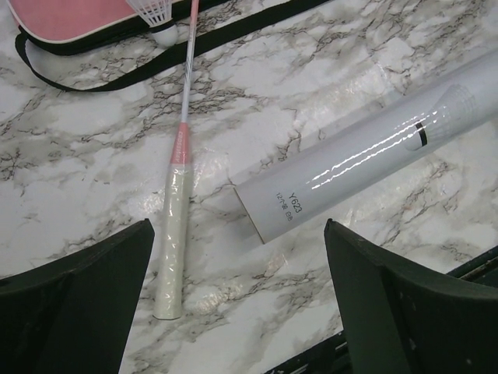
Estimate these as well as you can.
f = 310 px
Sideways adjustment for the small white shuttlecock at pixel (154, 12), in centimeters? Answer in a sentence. In the left-right direction, the small white shuttlecock at pixel (154, 12) is displaced from the claw by 9.1 cm to the left.
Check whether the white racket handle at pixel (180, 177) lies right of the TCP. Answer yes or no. No.
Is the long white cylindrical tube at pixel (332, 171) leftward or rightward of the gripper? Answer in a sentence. To reach the long white cylindrical tube at pixel (332, 171), the hand has to go right.
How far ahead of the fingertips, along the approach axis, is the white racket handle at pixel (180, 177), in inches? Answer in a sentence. The axial distance from the jaws to the white racket handle at pixel (180, 177) is 5.2 in.
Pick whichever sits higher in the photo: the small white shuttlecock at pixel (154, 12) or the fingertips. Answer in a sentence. In the photo, the small white shuttlecock at pixel (154, 12) appears higher than the fingertips.
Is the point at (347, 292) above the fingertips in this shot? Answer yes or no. No.
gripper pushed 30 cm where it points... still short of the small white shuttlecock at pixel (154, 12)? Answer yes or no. No.
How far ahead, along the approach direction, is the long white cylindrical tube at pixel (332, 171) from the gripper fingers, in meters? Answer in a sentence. Counting only the direction the gripper points, the long white cylindrical tube at pixel (332, 171) is ahead of the jaw tips by 0.115 m.
